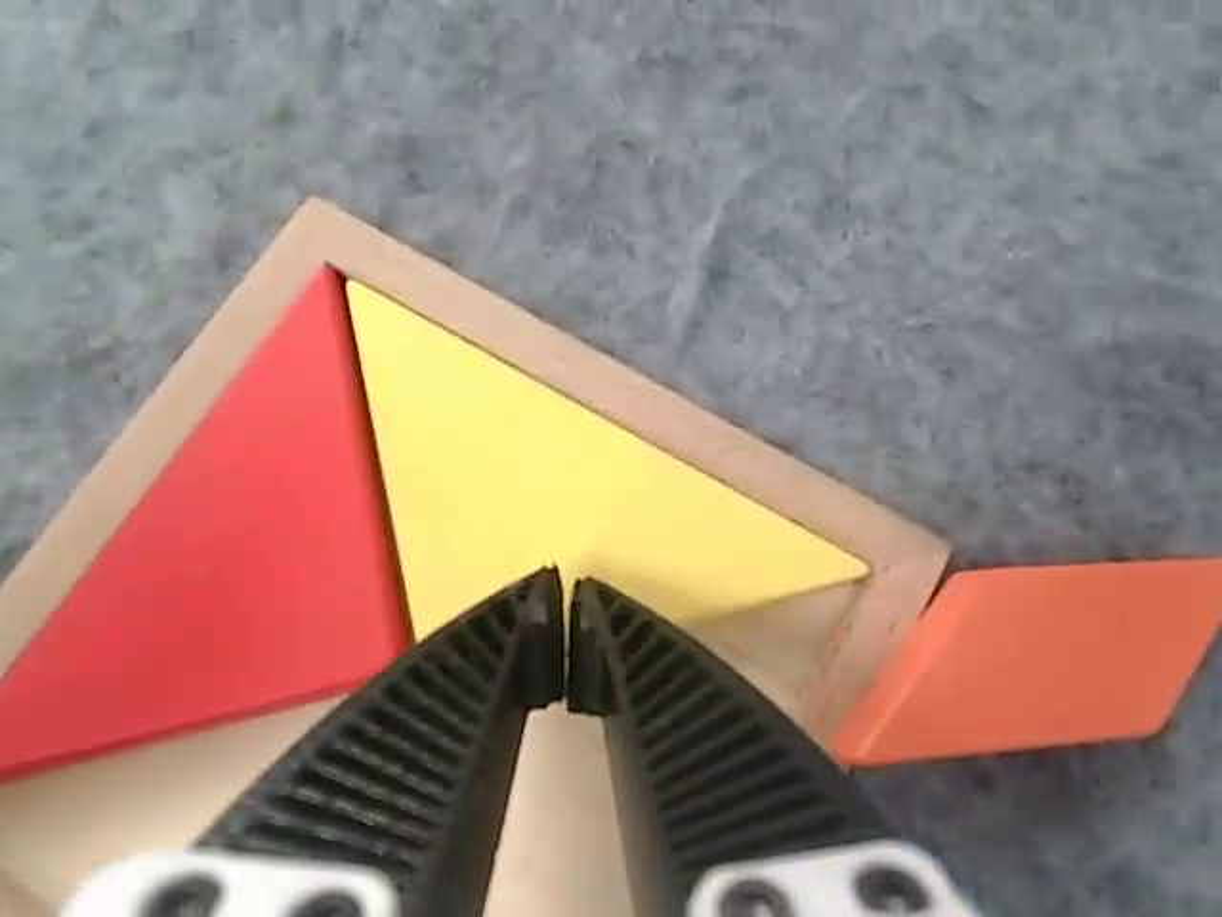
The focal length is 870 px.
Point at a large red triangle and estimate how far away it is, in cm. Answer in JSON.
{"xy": [209, 574], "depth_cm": 13.4}
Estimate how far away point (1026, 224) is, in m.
0.158
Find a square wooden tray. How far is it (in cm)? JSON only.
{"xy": [631, 407], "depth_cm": 14.5}
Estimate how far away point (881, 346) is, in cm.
15.1
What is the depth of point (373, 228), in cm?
15.8
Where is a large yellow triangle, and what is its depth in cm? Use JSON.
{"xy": [554, 476], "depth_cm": 14.2}
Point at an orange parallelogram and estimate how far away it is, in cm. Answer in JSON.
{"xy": [1049, 650], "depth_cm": 12.3}
